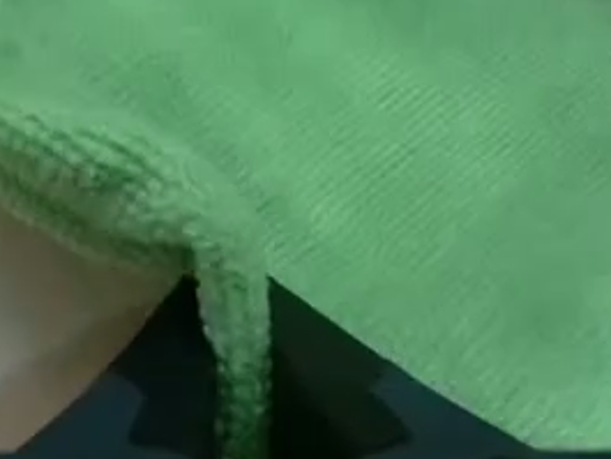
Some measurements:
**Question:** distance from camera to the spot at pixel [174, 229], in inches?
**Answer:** Approx. 3.7 inches.

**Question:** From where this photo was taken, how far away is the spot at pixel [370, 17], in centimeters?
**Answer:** Approx. 15.4 centimeters.

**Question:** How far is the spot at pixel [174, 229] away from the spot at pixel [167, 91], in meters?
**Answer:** Approx. 0.044 meters.

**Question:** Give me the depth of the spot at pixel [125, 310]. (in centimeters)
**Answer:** Approx. 13.6 centimeters.

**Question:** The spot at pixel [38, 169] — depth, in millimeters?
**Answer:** Approx. 95 millimeters.

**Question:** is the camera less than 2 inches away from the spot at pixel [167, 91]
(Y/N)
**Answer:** N.

